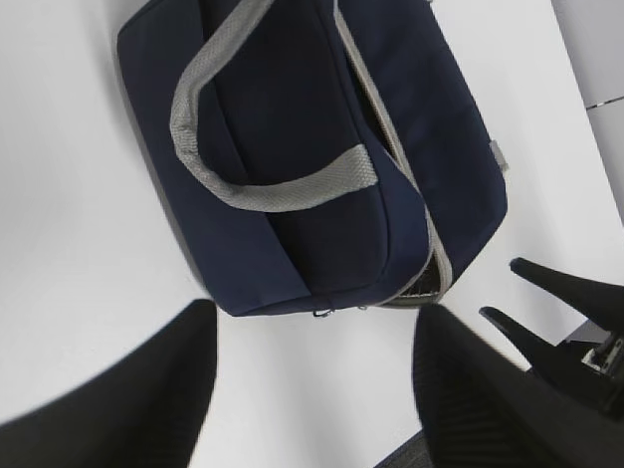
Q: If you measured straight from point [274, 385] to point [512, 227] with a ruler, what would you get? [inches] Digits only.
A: 13.6
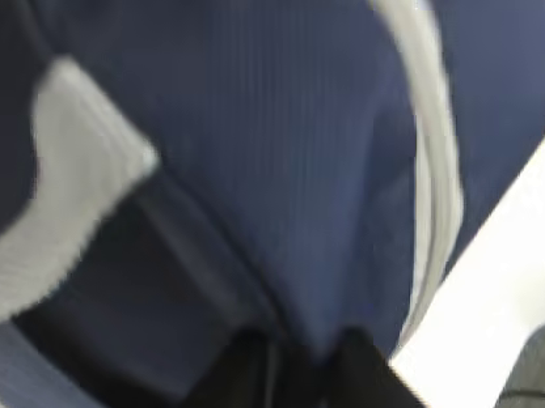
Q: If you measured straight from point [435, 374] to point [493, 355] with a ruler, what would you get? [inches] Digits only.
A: 2.1
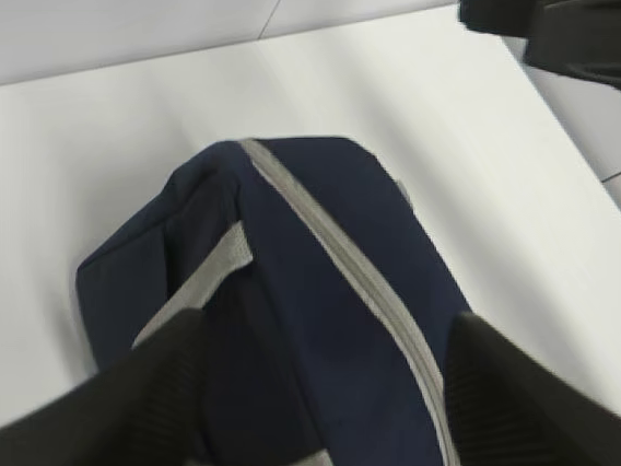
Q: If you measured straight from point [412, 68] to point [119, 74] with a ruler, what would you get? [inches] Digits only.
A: 13.1
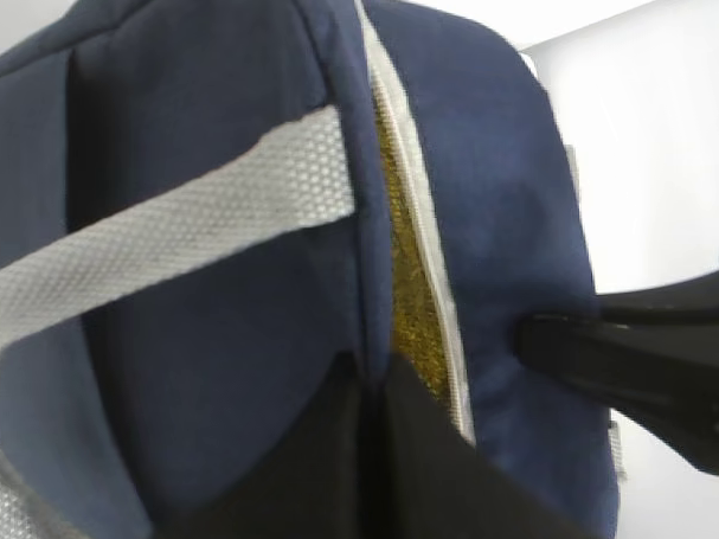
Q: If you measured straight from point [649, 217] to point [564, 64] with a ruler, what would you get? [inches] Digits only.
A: 8.3
